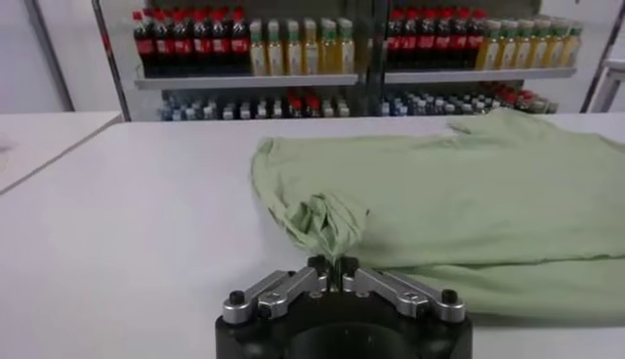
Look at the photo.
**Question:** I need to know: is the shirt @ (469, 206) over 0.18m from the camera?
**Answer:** yes

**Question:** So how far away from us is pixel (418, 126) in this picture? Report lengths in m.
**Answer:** About 0.564m from the camera.

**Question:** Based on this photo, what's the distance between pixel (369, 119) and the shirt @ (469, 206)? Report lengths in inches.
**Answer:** About 11.1in, straight-line.

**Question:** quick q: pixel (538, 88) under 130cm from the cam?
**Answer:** no

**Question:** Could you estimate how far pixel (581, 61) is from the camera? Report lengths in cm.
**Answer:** Estimated at 138.9cm.

